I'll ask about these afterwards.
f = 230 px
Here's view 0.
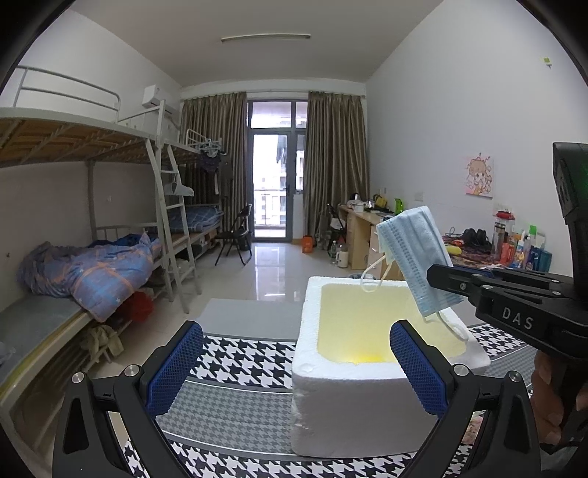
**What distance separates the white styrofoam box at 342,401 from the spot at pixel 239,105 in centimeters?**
424.7 cm.

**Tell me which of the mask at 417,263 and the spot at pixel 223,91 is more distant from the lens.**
The spot at pixel 223,91.

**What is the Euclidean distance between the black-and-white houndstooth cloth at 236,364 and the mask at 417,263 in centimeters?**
32.2 cm.

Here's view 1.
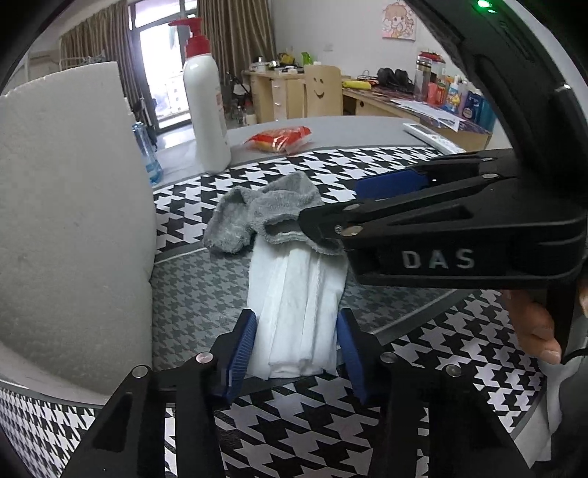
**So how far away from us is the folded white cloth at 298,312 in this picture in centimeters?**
11.7 cm.

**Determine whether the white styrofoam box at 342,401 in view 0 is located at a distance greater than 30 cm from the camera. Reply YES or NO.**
NO.

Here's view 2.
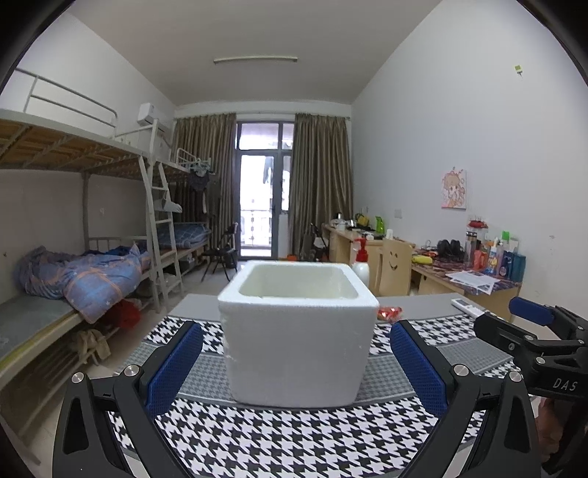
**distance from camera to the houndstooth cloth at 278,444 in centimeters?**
19.6 cm.

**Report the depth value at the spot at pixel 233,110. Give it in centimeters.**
348.8 cm.

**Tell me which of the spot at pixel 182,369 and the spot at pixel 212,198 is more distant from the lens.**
The spot at pixel 212,198.

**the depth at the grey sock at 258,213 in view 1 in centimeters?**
14.7 cm.

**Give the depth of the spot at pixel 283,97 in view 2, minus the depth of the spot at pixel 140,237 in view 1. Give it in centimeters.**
332.7 cm.

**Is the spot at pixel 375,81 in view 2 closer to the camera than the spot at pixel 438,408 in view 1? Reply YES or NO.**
NO.

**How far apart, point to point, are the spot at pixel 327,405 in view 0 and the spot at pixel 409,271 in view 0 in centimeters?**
13.0 cm.

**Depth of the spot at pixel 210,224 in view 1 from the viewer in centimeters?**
15.2 cm.

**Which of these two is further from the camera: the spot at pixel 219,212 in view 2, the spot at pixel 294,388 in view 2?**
The spot at pixel 219,212 in view 2.

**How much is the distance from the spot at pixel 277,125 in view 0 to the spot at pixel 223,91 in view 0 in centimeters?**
123.0 cm.

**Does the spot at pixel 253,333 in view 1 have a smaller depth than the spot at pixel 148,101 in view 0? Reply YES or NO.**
YES.

